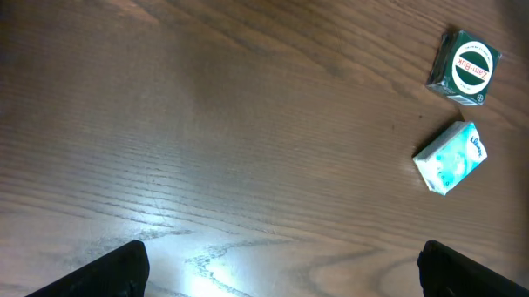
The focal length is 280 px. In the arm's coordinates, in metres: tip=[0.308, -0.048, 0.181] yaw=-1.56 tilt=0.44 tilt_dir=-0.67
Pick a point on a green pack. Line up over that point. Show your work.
Green pack: pixel (467, 59)
Spot straight below the gripper: (223, 169)
Gap right in the image ≈ 0.258 m
Gap up in the image ≈ 0.116 m
Image right, in the arm's axes = (cos(yaw), sin(yaw)) = (cos(-1.56), sin(-1.56)) = (0.011, -1.000)
Image up, in the arm's axes = (-sin(yaw), cos(yaw)) = (1.000, 0.011)
Move = gap right × image right + gap up × image up = 0.258 × (0.011, -1.000) + 0.116 × (1.000, 0.011) = (0.119, -0.257) m
Target = tip + move = (0.308, -0.048) + (0.119, -0.257) = (0.427, -0.305) m
Distance to move = √(0.119² + (-0.257)²) = 0.283 m
Lined up before moving (within 0.02 m)? 0.283 ≥ 0.02, so no
